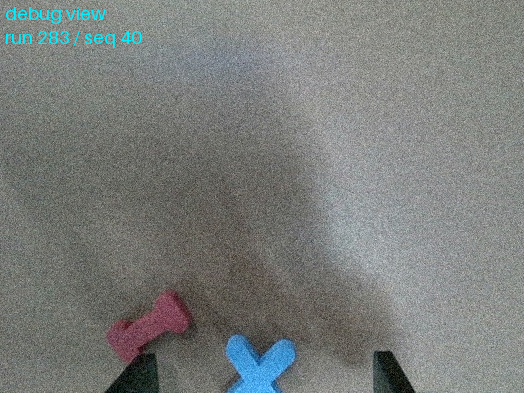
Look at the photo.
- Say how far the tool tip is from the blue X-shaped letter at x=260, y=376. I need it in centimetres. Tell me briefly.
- 1.3 cm in a straight line.
